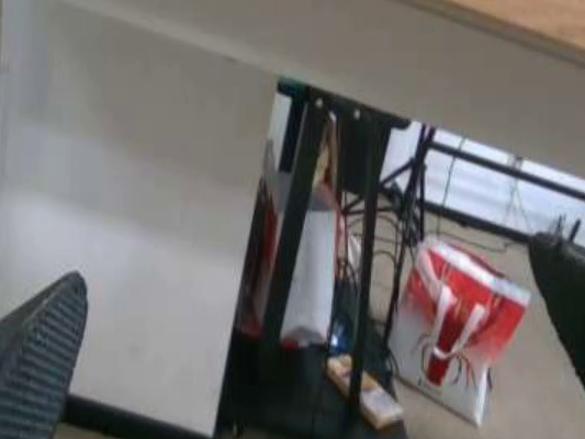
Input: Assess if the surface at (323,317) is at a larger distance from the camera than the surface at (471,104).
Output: Yes
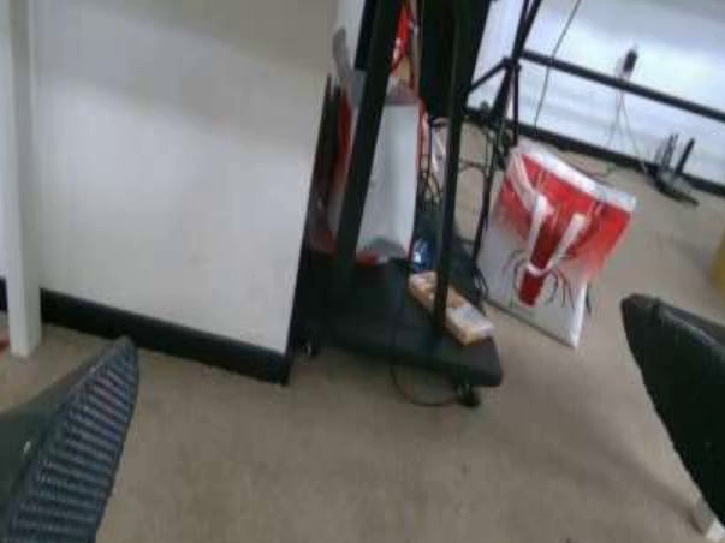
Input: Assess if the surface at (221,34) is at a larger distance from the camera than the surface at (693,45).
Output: No
